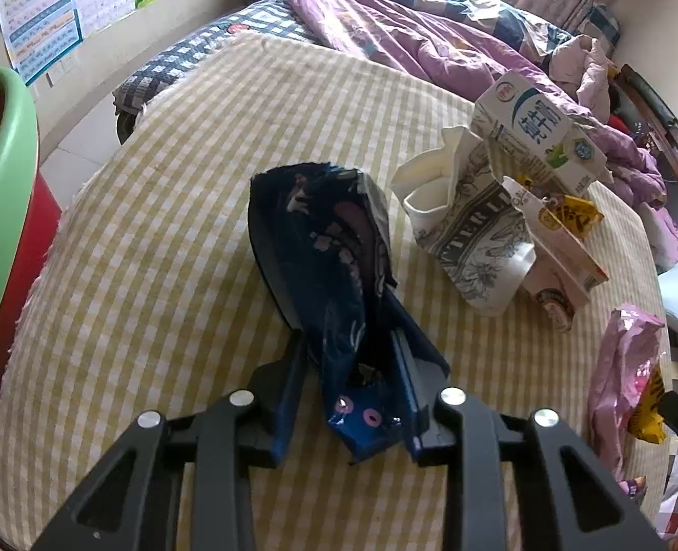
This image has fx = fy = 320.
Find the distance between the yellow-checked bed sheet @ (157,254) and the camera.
It's about 12.5 cm away.
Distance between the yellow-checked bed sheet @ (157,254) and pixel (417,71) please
About 94.5 cm, straight-line.
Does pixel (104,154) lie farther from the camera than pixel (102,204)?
Yes
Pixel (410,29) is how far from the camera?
It's about 88.8 cm away.
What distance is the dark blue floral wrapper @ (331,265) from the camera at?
It's 10.6 cm away.
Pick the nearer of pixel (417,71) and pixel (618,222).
Should be pixel (618,222).
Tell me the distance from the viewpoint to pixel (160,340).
I'd say 11.2 cm.
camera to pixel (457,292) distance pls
Depth: 15.5 cm.
